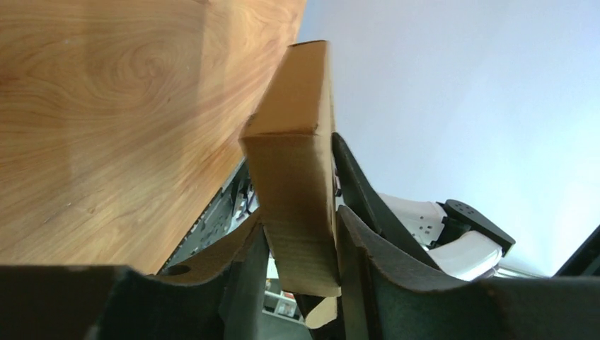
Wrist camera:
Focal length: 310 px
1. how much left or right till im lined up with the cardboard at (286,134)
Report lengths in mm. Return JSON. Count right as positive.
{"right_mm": -4}
